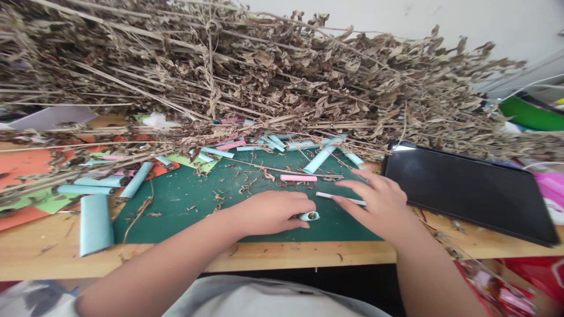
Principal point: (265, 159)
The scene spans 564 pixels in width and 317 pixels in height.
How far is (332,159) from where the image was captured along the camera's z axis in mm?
327

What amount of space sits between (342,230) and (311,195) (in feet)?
0.28

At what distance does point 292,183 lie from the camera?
0.28 m

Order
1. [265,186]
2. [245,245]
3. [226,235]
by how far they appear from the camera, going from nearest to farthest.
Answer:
[226,235] → [245,245] → [265,186]

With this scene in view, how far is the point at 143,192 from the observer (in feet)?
0.82

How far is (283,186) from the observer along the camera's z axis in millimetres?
273

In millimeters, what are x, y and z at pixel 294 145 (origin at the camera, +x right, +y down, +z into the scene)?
(64, -41, 313)

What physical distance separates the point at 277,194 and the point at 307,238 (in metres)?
0.12

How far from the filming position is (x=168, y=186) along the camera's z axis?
25.9 cm

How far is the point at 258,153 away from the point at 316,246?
24.4 centimetres

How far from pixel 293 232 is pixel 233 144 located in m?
0.25

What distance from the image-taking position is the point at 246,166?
0.30m

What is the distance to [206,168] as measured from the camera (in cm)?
28.7

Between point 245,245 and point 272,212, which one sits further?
point 245,245

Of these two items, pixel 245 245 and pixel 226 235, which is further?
pixel 245 245

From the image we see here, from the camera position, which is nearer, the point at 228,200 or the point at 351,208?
the point at 351,208

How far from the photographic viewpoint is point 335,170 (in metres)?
0.31

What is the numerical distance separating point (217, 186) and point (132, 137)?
22.6cm

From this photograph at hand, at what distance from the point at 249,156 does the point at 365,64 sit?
0.31 metres

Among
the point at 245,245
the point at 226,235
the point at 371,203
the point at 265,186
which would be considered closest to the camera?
the point at 226,235

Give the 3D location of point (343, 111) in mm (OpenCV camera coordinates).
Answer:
(162, -134, 293)

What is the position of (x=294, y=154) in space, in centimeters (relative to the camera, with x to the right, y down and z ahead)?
(6.7, -1.8, 33.1)

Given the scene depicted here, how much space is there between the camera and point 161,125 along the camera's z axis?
0.32m
